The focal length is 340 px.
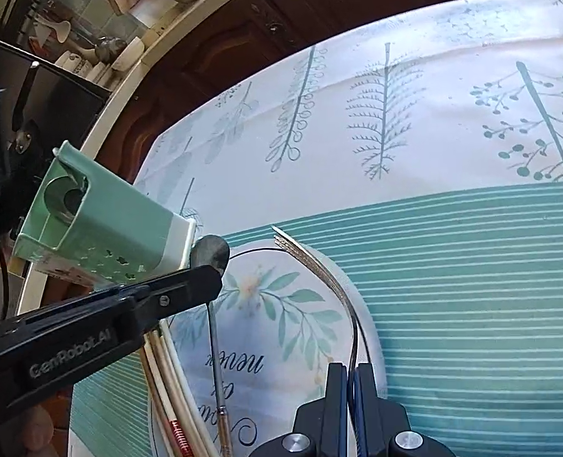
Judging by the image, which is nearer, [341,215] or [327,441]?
[327,441]

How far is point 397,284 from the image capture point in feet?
0.51

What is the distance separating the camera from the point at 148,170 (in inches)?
18.84

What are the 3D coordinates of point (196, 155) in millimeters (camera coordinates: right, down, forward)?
(-100, -86, 383)

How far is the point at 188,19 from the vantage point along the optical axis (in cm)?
61.7

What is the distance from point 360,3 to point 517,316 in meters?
0.64

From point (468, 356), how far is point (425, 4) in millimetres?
653

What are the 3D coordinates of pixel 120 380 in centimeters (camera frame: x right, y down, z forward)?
(-16.1, 13.4, 27.7)

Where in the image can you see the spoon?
(211, 252)

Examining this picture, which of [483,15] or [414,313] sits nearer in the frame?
[414,313]

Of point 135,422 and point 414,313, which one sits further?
point 135,422

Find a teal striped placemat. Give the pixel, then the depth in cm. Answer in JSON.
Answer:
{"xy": [554, 327], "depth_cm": 9.9}

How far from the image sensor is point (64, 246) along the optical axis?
8.49 inches

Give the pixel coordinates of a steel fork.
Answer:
[326,277]

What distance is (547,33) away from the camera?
0.17m

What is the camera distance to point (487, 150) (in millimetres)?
158

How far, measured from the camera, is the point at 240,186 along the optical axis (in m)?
0.28

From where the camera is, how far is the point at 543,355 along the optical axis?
0.319ft

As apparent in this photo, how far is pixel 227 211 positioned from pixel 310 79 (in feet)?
0.50

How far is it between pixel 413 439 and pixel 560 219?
0.403 ft
